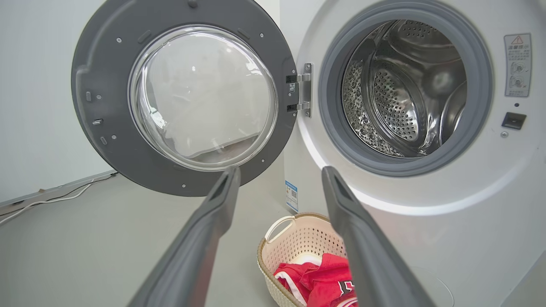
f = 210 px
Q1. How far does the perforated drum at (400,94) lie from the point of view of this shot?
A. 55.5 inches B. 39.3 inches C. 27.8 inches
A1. C

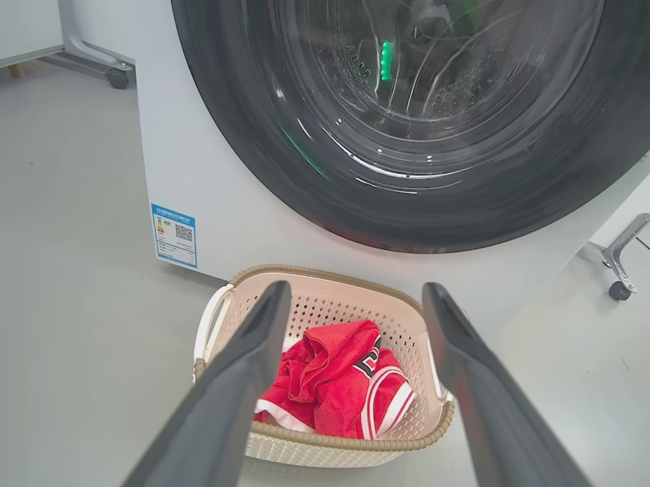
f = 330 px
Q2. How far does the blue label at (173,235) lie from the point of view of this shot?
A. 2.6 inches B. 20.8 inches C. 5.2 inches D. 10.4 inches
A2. B

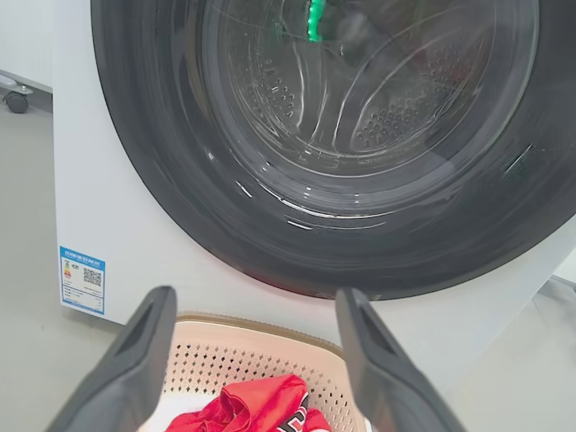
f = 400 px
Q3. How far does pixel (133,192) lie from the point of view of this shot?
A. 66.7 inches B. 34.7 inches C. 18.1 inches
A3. C

